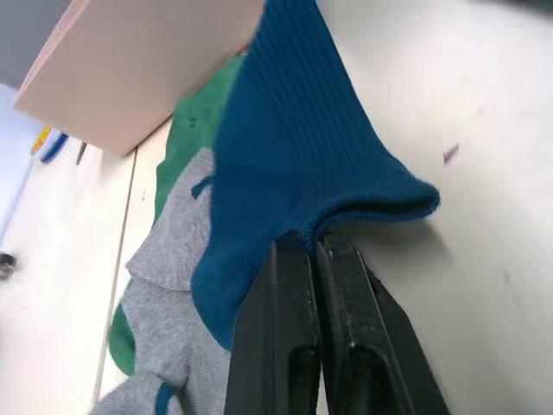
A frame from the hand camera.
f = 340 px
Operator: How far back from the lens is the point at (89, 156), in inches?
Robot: about 17.5 in
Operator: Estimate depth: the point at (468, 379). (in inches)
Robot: about 3.5 in
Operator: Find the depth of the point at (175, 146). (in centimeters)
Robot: about 24.9 cm
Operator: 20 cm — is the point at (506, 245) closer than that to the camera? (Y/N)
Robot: Y
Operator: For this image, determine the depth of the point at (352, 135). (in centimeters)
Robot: about 12.1 cm
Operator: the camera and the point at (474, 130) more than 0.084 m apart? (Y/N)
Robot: Y
